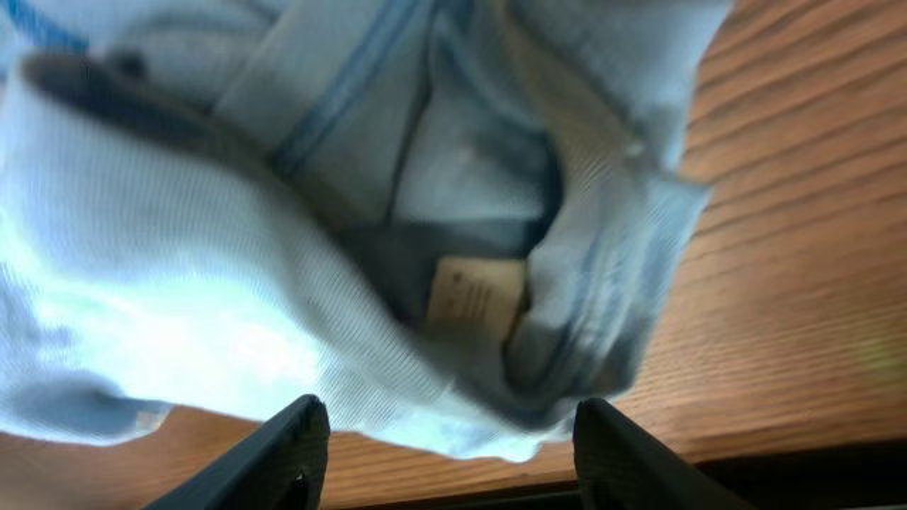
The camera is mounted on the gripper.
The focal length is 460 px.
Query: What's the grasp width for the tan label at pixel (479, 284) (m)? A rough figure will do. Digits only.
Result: 0.03
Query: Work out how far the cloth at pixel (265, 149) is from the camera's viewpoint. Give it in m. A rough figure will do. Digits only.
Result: 0.14
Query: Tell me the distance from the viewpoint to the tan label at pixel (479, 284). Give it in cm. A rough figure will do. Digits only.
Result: 15
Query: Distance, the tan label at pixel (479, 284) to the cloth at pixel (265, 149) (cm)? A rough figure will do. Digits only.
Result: 8
